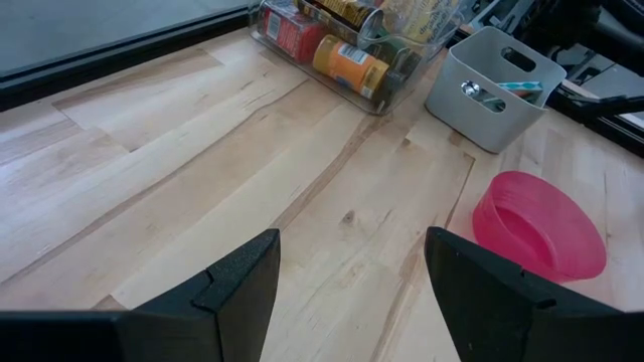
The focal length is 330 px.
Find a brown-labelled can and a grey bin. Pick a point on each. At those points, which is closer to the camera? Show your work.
Brown-labelled can: pixel (340, 60), depth: about 39.3 cm
Grey bin: pixel (475, 53), depth: about 50.5 cm
Compare the depths: 39.3 < 50.5
Closer: brown-labelled can
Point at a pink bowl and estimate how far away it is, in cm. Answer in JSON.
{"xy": [533, 226], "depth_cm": 35.8}
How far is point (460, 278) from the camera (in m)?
0.084
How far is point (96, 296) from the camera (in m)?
0.202
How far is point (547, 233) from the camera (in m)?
0.350
